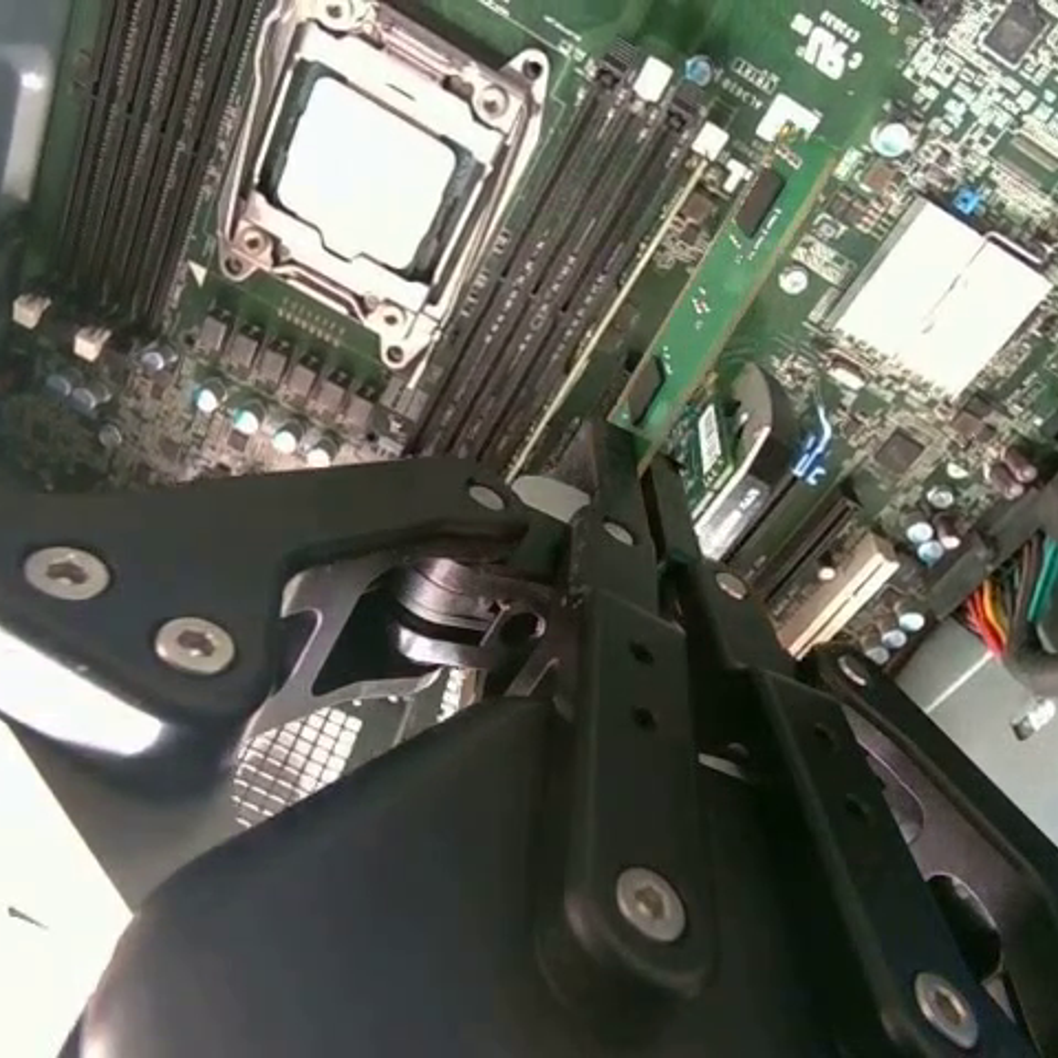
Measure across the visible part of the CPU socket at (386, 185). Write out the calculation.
True size ≈ 7.7 cm
Endpoints: (239, 142), (501, 219)
Apparent size = √((501 − 239)² + (219 − 142)²) = 273 px
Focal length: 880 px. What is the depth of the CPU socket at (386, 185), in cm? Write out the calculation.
Distance = focal length × true size / apparent size = 880 × 7.7 / 273 = 24.8 cm
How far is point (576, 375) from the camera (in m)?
0.272
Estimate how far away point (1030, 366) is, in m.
0.259
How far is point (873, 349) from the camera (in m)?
0.261
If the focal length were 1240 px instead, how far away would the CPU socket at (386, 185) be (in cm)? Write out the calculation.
Distance = focal length × true size / apparent size = 1240 × 7.7 / 273 = 35.0 cm
